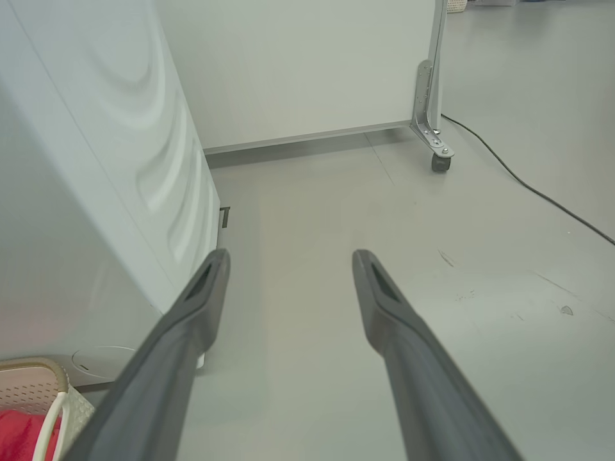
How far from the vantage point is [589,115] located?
2.961 ft

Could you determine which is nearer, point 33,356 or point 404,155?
point 33,356

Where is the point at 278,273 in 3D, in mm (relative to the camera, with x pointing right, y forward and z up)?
(-51, 569, -79)

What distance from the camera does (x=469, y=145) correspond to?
2.756ft

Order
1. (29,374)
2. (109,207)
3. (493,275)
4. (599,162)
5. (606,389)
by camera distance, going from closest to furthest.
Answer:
(109,207) → (29,374) → (606,389) → (493,275) → (599,162)

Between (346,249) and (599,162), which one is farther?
(599,162)

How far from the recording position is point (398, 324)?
3.01 inches

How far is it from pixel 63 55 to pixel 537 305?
63.9 cm

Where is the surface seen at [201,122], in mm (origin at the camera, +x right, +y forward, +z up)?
(-258, 749, 264)

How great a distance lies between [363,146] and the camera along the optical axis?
2.886 ft

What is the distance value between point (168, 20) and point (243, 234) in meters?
0.456

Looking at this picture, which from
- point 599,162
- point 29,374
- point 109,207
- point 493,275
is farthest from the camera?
point 599,162

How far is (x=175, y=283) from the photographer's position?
14.39 inches

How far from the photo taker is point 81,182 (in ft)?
0.710

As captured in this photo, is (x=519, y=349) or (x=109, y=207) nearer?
(x=109, y=207)

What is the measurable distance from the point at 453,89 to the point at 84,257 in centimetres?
122.1

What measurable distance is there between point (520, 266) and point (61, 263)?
0.636 meters

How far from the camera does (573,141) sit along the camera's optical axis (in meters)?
0.815

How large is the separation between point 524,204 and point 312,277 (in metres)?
0.451

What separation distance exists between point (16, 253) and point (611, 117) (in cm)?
128.9

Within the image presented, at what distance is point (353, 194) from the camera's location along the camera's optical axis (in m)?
0.725

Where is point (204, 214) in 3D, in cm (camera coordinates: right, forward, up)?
(-18.5, 55.7, 2.9)

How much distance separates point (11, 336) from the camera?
30.1 centimetres
